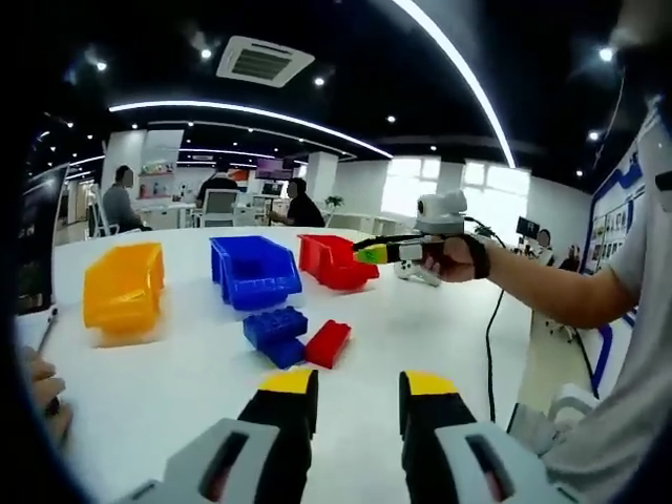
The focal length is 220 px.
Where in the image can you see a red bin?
(336,261)

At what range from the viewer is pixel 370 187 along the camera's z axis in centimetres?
541.6

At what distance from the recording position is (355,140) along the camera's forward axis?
13.955 ft

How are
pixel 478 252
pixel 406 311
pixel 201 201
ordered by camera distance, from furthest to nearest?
1. pixel 201 201
2. pixel 406 311
3. pixel 478 252

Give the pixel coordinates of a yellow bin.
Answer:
(124, 289)

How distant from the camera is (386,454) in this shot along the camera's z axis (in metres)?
0.12

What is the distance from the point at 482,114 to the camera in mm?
2222

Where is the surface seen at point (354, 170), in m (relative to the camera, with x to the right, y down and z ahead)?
(0.073, -2.752, 5.640)

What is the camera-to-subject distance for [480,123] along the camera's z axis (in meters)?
2.48

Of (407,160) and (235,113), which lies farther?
(407,160)

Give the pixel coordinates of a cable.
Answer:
(488, 350)

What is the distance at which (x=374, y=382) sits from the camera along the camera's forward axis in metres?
0.20

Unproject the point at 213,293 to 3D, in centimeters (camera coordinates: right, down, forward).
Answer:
(-23.0, 3.7, 31.6)

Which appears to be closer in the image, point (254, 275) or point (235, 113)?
point (254, 275)

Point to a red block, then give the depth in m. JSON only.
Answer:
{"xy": [328, 342], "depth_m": 0.226}

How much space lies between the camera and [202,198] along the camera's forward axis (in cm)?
206.5

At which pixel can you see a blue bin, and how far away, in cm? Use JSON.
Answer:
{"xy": [255, 271], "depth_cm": 40.9}

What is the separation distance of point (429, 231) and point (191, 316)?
37.2cm

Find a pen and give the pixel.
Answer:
[47, 328]

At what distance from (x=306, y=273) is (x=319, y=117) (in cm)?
425.6

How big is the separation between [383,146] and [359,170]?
106.2 cm

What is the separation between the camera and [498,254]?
0.29m

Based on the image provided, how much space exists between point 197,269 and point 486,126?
3999mm
